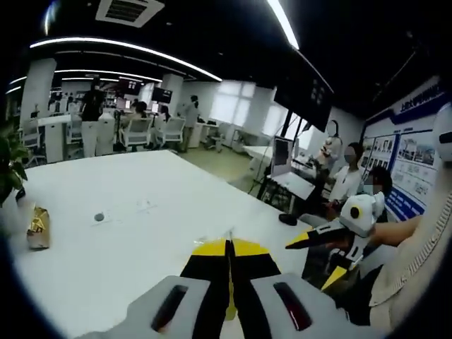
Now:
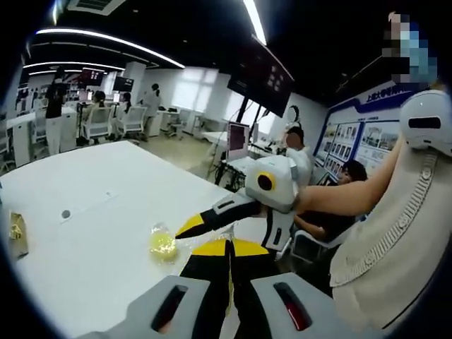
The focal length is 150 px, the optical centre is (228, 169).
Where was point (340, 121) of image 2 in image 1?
[377, 134]
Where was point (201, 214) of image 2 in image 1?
moved
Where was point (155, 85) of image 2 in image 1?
[193, 96]
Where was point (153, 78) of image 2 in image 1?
[191, 90]
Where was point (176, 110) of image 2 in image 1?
[215, 123]
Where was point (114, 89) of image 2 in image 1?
[153, 99]
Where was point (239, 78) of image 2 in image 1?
[285, 91]
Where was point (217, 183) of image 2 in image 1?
[259, 198]
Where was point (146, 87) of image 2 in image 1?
[184, 99]
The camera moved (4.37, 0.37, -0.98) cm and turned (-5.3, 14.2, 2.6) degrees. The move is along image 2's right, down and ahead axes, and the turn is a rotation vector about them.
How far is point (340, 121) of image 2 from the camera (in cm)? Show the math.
Match in image 1: (377, 134)
Lens distortion: too large to triangulate
Estimated depth ≈ 253.1 cm
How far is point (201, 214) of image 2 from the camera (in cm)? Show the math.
Match in image 1: it moved, so can't triangulate
Estimated depth ≈ 20.5 cm
